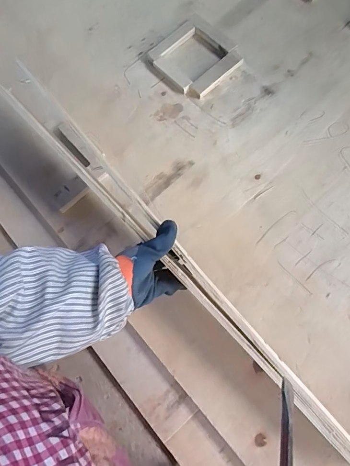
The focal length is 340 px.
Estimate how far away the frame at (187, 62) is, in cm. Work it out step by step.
Edge pixels: (165, 83), (222, 34)
Actual size ≈ 14.6 cm
Size in the image = √((222 - 165)² + (83 - 34)²) = 75 px
Depth = focal length × actual size / size in the image = 340 × 14.6 / 75 = 66.2 cm
